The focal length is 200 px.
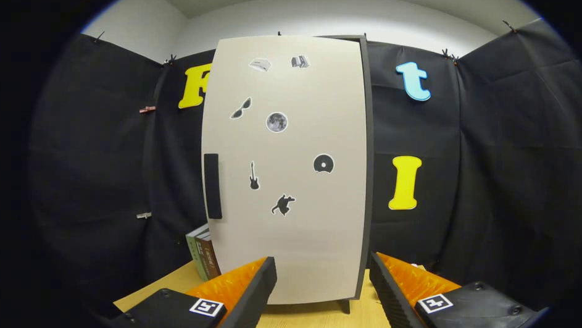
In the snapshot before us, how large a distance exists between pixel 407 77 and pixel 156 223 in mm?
1923

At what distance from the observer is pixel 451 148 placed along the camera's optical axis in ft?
2.929

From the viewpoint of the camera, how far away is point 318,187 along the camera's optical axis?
40.7cm

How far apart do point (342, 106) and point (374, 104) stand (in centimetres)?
68.3

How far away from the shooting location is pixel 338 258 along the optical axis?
40.7 centimetres

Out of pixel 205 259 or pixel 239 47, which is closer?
pixel 239 47

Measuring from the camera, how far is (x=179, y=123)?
108.8cm

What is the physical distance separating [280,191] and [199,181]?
82.8 centimetres

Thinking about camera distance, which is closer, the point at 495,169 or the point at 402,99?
the point at 495,169

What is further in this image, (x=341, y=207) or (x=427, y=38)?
(x=427, y=38)

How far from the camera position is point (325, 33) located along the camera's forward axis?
1021 millimetres

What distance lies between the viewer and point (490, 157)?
0.648m

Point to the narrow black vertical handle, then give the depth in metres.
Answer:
[212, 185], 0.385 metres

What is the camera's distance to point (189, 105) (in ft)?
3.526

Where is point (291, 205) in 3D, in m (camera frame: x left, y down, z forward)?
(0.000, 0.096, 0.405)

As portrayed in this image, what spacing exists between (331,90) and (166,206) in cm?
124.3

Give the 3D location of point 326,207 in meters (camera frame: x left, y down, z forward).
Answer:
(-0.072, 0.103, 0.408)

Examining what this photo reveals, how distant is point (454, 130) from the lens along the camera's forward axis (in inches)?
35.03
